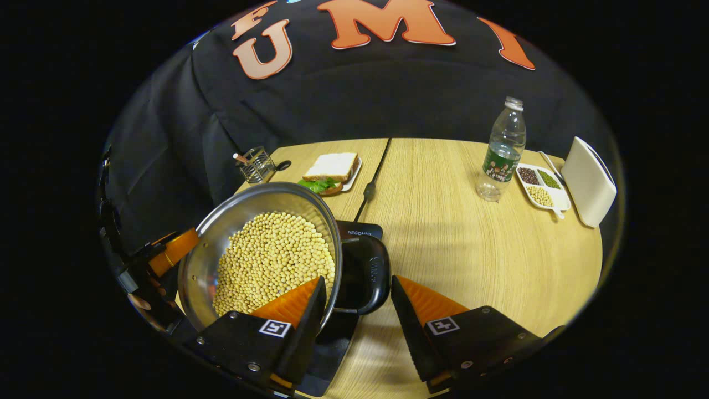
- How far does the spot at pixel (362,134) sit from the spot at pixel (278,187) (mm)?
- 369 millimetres
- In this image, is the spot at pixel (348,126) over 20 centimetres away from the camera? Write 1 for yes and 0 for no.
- 1
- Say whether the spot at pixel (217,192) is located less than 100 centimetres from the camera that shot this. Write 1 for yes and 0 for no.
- 1
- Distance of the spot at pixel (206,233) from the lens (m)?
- 0.216 metres
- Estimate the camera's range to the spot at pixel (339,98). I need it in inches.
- 15.7 inches
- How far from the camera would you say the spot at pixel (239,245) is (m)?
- 0.237 metres
